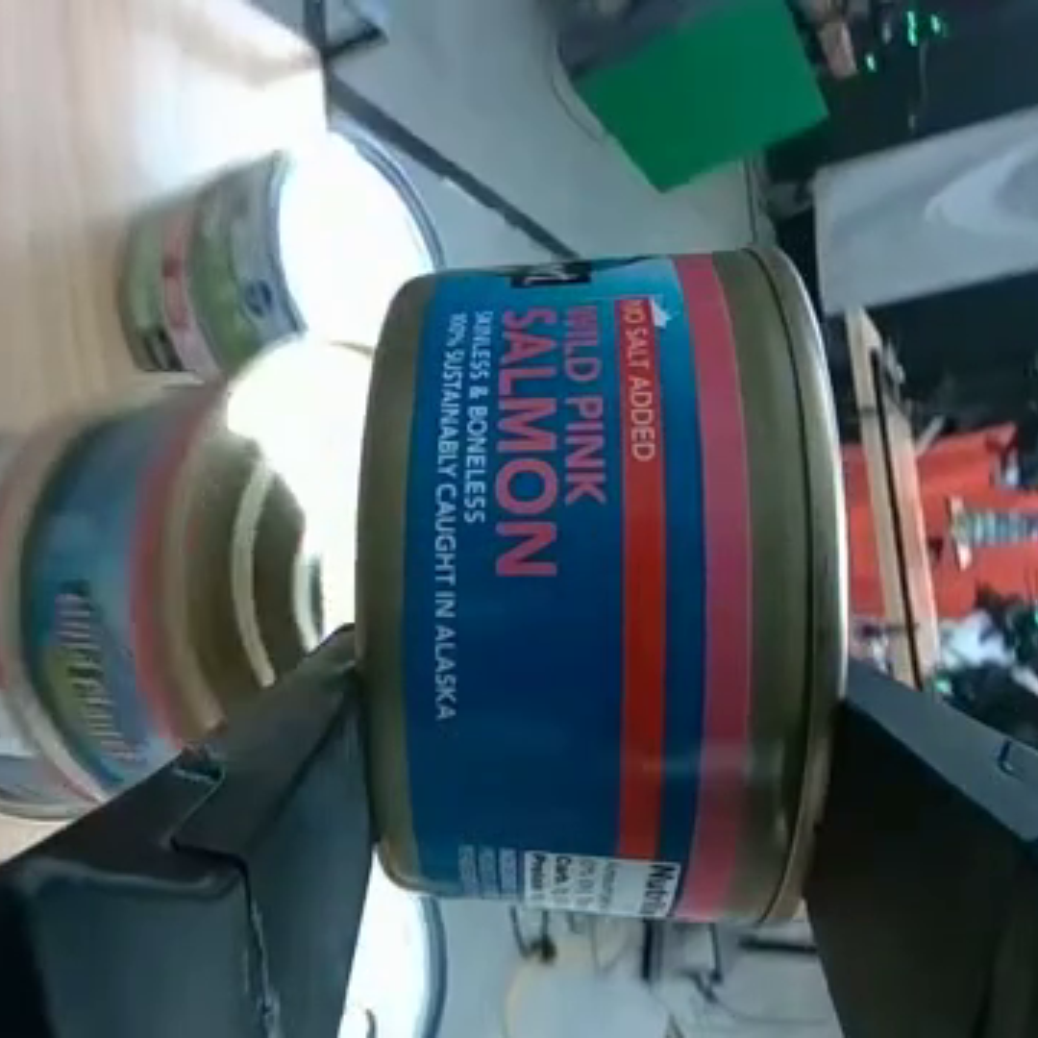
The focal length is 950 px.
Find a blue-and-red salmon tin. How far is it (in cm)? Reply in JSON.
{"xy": [592, 580], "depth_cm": 8.6}
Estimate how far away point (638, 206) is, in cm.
373.4
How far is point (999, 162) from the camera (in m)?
3.74
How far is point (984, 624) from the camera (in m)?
3.17
